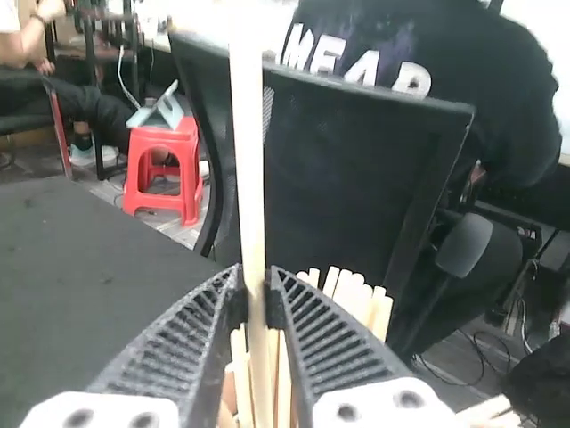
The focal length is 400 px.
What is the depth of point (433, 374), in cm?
127.0
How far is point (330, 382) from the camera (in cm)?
8.4
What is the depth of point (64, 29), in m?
1.958
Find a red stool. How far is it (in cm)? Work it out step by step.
Position in the image: (181, 142)
Opposite edges: (128, 164), (198, 172)
Span in pixels = √((198 - 128)² + (172 - 164)²) = 70 px
Actual span ≈ 30.1 cm
Distance = focal length × actual span / span in pixels = 400 × 30.1 / 70 = 172.0 cm
